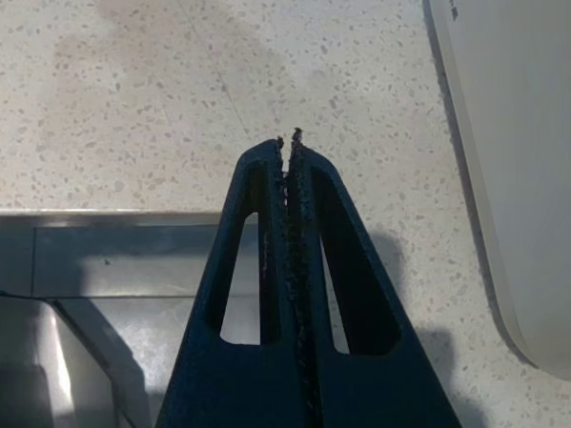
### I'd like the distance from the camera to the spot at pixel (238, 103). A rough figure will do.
0.33 metres

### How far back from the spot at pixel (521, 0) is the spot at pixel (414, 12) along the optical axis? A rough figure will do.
0.10 metres

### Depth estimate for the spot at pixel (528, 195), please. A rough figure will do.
0.28 metres

